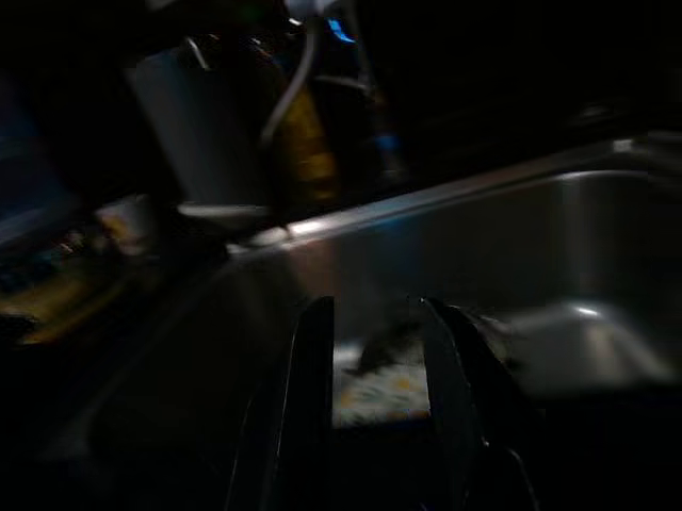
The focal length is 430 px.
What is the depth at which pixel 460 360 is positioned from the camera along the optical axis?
0.258 ft

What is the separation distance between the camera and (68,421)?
32.9 cm

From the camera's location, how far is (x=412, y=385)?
441 mm

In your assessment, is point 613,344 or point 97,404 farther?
point 613,344

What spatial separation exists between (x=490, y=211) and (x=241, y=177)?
1.036 feet

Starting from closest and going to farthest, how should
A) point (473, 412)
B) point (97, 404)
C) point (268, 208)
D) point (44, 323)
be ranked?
point (473, 412) < point (97, 404) < point (44, 323) < point (268, 208)

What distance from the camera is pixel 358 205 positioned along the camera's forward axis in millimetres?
551

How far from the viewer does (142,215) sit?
0.671m

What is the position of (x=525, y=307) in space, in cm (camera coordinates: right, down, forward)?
(22.4, 7.0, 51.8)

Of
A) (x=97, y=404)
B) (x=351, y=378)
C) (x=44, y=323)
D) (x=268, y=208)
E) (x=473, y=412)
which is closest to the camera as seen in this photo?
(x=473, y=412)

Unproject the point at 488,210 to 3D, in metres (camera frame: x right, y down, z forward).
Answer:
(0.171, -0.044, 0.495)

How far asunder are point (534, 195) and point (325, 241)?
249 millimetres

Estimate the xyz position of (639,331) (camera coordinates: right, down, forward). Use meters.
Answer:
(0.300, 0.083, 0.429)

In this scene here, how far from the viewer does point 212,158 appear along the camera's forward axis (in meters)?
0.552

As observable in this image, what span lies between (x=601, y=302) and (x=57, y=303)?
22.20 inches

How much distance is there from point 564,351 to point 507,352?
0.197ft

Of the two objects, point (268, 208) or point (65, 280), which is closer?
point (65, 280)

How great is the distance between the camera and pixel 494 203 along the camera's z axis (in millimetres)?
491

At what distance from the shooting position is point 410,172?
0.554m

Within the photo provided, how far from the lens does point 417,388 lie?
438mm

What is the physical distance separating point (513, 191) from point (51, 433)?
1.567ft

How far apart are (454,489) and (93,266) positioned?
46.8 centimetres

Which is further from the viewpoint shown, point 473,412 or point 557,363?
point 557,363
